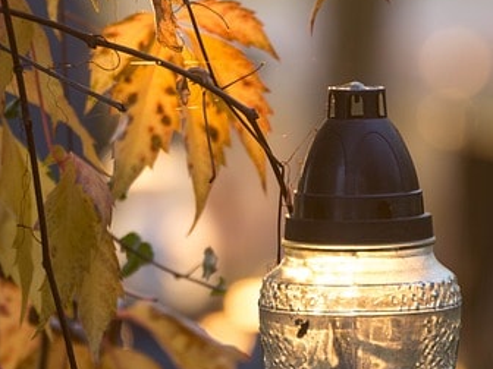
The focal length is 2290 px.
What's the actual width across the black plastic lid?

Approximately 8.0 cm

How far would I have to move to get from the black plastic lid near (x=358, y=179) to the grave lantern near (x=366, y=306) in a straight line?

Approximately 6.2 cm

